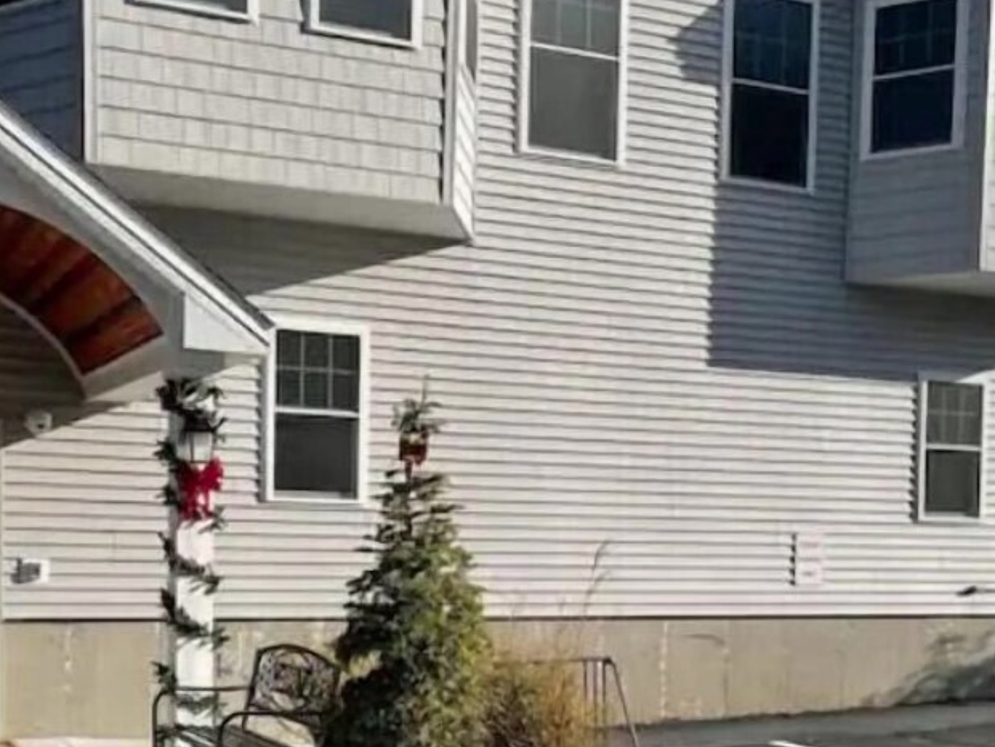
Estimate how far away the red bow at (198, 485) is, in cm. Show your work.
Edges: (211, 457), (211, 519)
Physical size: about 35.3 cm
Size in the image = 519 - 457 = 62 px
Focal length: about 1480 px
Distance = focal length * physical size / size in the image = 1480 * 35.3 / 62 = 842.6 cm
